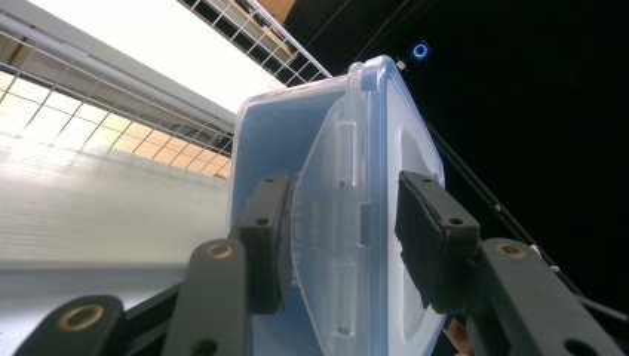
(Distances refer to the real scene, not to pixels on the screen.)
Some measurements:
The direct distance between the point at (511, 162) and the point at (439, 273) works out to 126 cm.
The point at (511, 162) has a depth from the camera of 114 cm.
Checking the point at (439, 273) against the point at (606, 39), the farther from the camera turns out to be the point at (606, 39).
